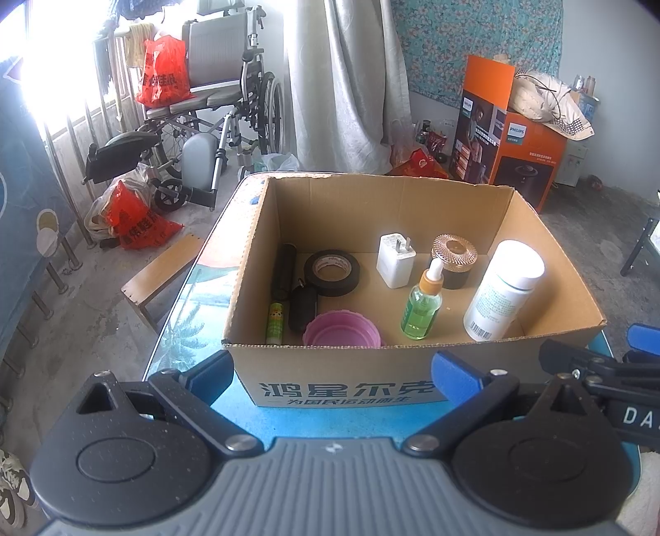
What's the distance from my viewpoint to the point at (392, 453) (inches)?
2.3 inches.
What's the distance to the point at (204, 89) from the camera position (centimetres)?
Depth: 128.0 centimetres.
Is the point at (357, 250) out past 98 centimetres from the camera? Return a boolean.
False
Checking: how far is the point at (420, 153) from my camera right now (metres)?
I'd estimate 1.390 metres.
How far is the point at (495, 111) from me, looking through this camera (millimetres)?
Its depth is about 1107 millimetres.
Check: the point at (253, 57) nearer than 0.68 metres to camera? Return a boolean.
False
